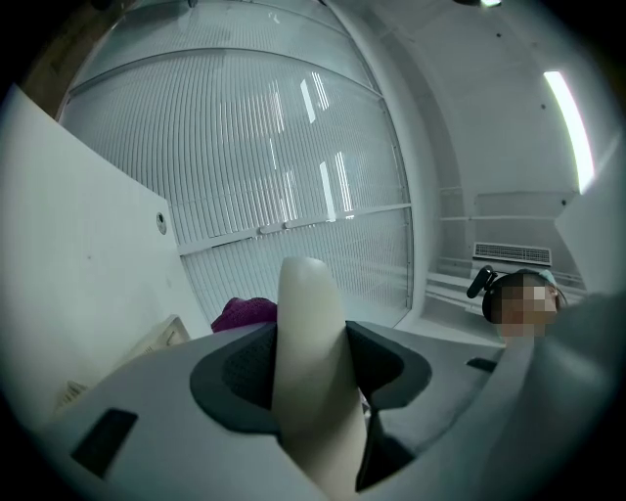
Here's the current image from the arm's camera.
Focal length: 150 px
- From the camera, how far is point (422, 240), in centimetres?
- 136.8 centimetres.
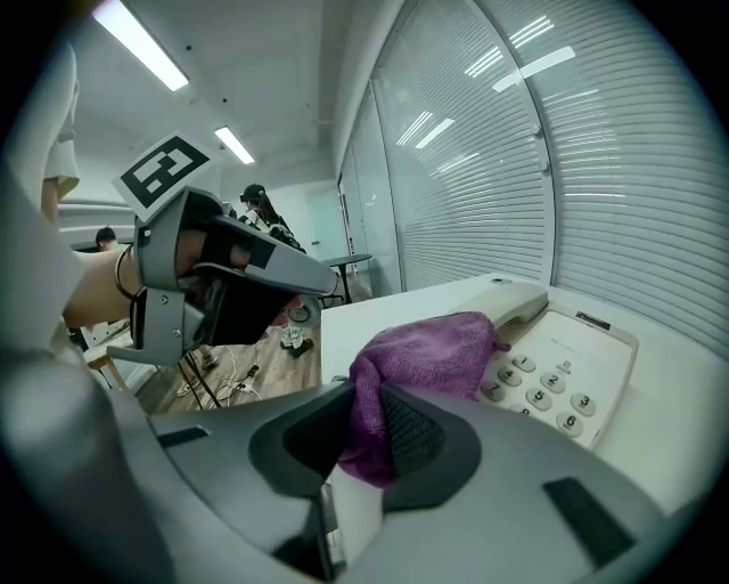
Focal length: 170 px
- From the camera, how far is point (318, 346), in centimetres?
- 179.0 centimetres.
